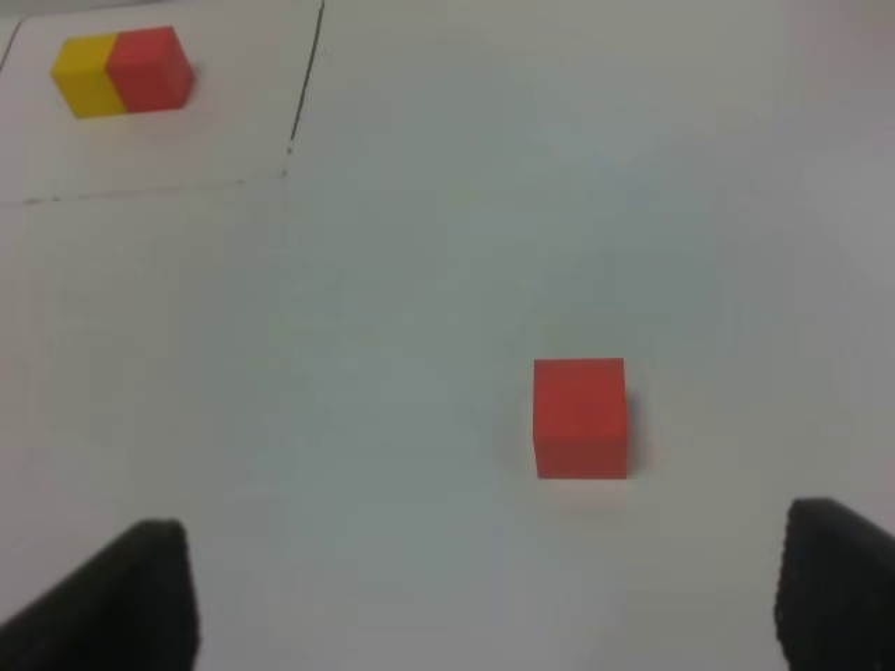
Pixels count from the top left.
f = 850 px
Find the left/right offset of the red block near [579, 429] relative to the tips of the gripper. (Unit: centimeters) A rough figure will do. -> right by 6
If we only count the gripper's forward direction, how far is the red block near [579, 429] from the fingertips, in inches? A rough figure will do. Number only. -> 9
